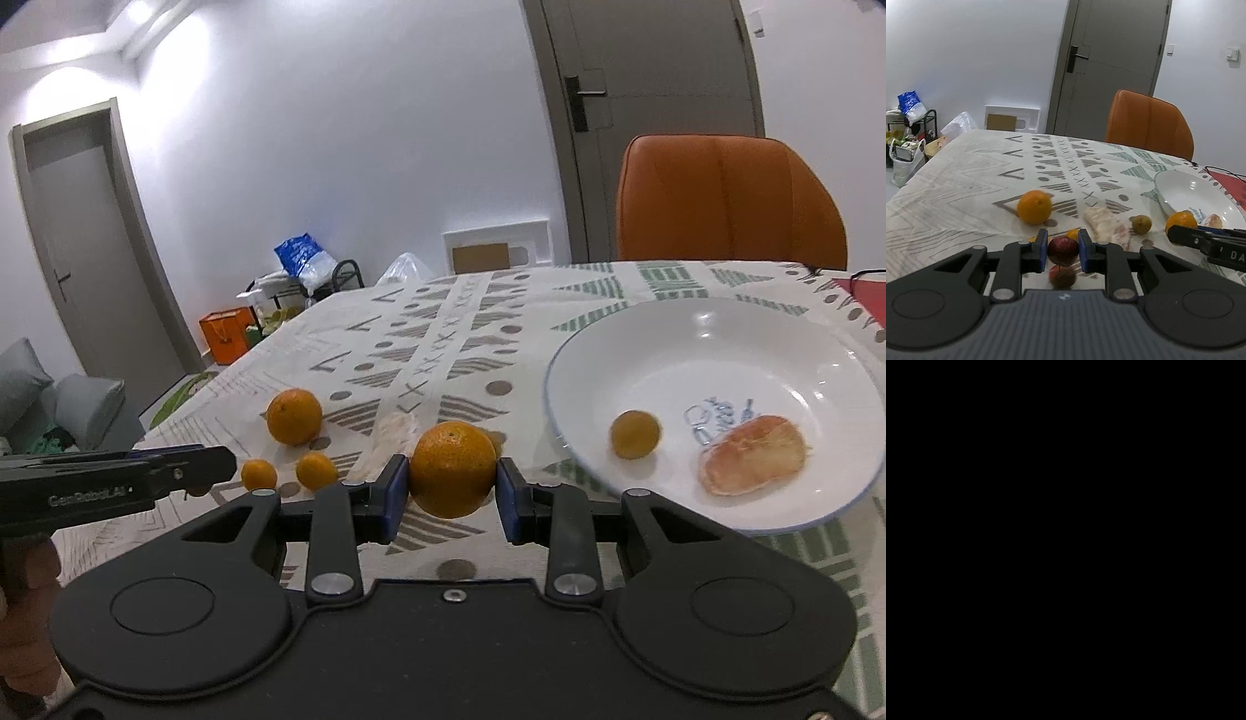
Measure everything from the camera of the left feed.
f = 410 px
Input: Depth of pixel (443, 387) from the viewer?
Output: 30.2 cm.
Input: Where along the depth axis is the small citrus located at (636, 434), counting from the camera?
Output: 19.8 cm.
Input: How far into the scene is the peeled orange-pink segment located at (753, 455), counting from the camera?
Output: 16.3 cm.
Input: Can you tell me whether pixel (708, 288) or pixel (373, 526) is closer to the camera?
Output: Pixel (373, 526).
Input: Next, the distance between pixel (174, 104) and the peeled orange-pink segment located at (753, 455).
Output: 291.3 cm.
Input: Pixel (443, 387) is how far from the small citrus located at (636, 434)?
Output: 14.7 cm.
